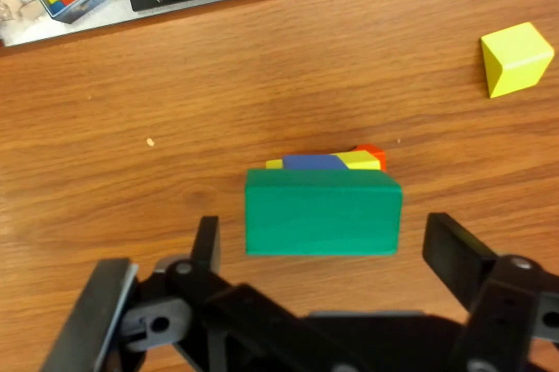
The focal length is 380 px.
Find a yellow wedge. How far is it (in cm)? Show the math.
Position in the image: (520, 57)
Edge pixels: (508, 28), (526, 87)
Size in the image = √((526 - 508)² + (87 - 28)²) = 62 px
Real size ≈ 3.9 cm
Depth = focal length × real size / size in the image = 380 × 3.9 / 62 = 23.9 cm
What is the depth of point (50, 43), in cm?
24.4
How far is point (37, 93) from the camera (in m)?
0.251
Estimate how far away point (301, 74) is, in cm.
24.5
